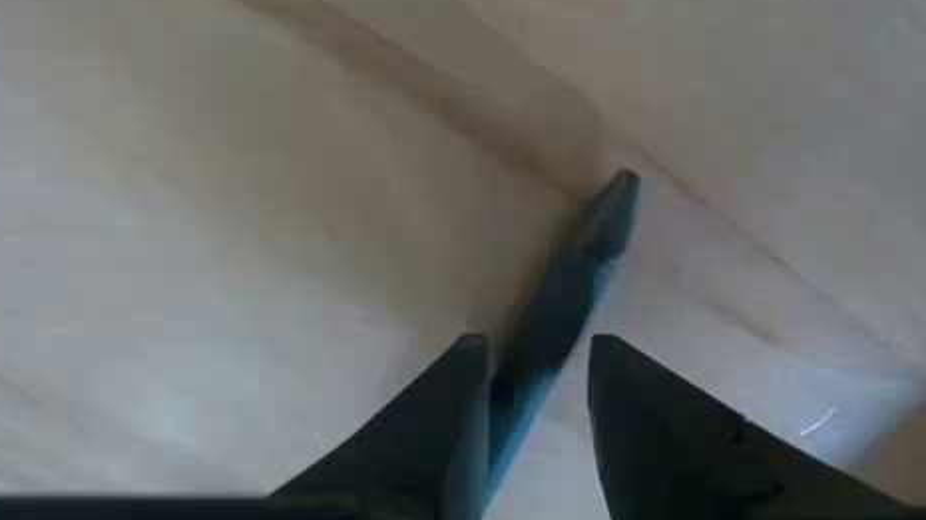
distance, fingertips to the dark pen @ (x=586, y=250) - 0.021 metres.
